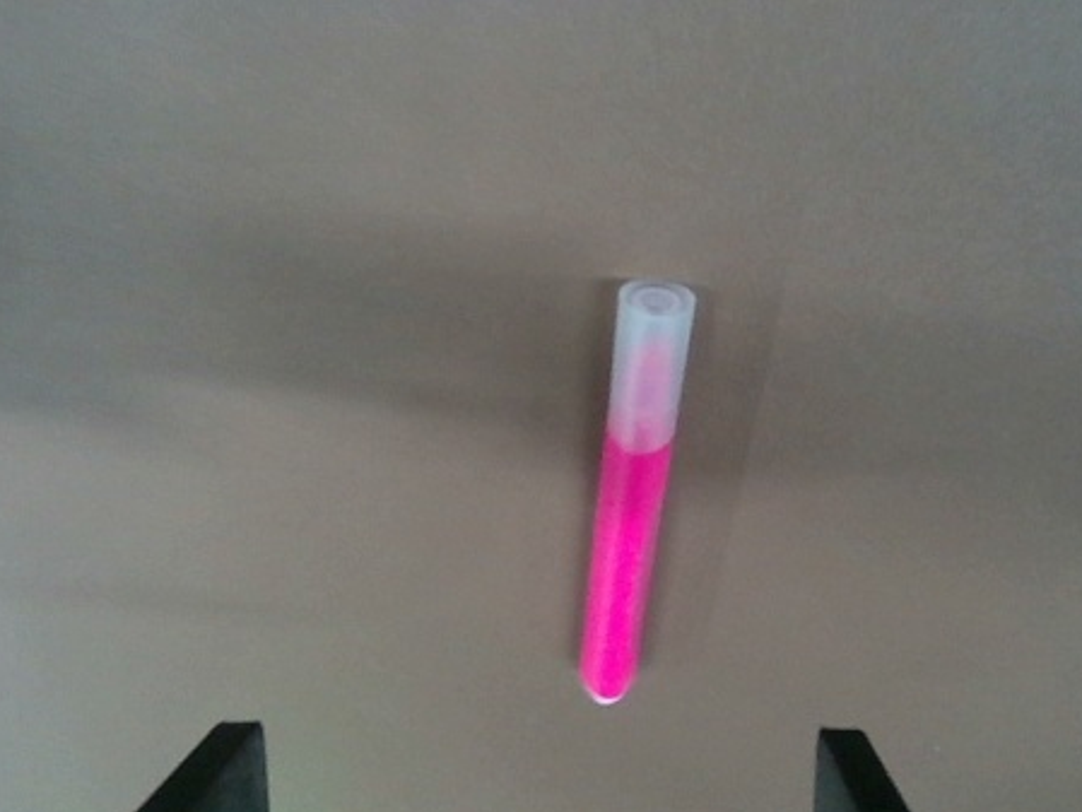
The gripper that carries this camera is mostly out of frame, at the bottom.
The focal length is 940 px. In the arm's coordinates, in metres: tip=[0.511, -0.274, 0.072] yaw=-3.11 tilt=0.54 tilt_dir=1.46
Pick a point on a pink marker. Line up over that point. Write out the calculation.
Pink marker: at (630, 533)
Spot straight below the gripper: (581, 498)
Offset right in the picture ≈ 0.012 m
Offset up in the picture ≈ -0.002 m
Picture right, in the arm's axes = (cos(yaw), sin(yaw)) = (cos(-3.11), sin(-3.11)) = (-1.000, -0.032)
Picture up, in the arm's axes = (-sin(yaw), cos(yaw)) = (0.032, -1.000)
Move = offset right × picture right + offset up × picture up = 0.012 × (-1.000, -0.032) + (-0.002) × (0.032, -1.000) = (-0.012, 0.002) m
Goal = tip + move = (0.511, -0.274) + (-0.012, 0.002) = (0.499, -0.272) m
Length of the move = √((-0.012)² + 0.002²) = 0.012 m
Already lined up (within 0.02 m)? 0.012 < 0.02, so yes
